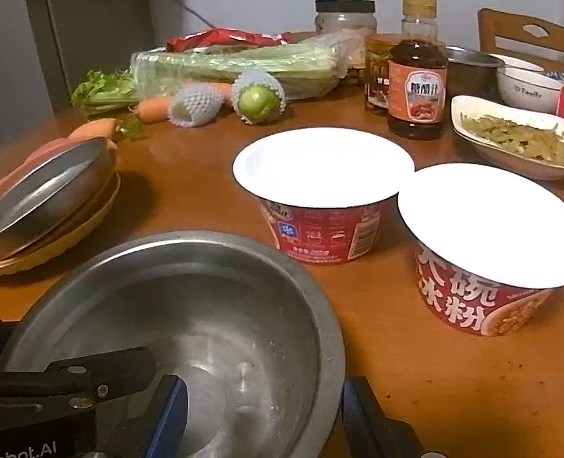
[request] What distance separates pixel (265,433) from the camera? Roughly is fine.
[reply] Pixel (265,433) sits about 14 centimetres away.
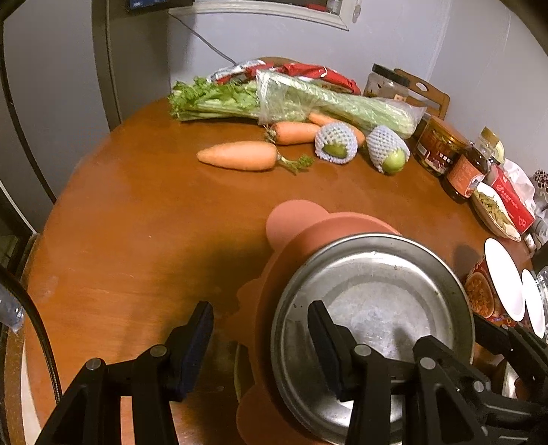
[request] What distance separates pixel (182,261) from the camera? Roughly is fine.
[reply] Pixel (182,261) sits about 17 centimetres away.
